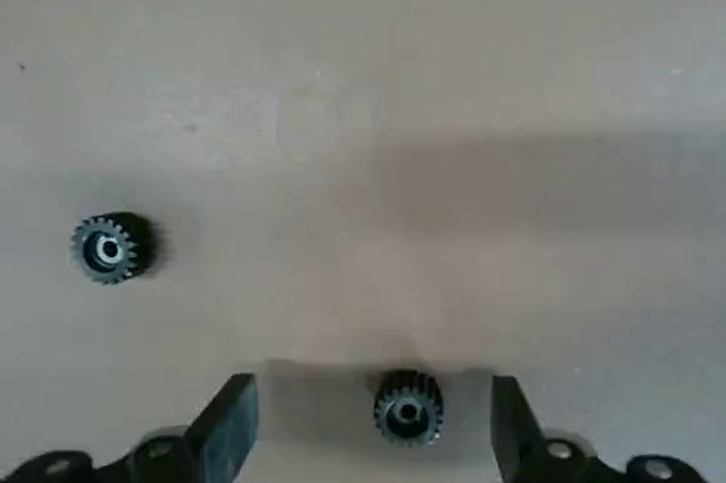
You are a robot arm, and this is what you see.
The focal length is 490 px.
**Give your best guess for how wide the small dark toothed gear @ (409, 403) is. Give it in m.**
approximately 0.021m

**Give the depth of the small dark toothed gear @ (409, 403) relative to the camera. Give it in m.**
approximately 0.151m

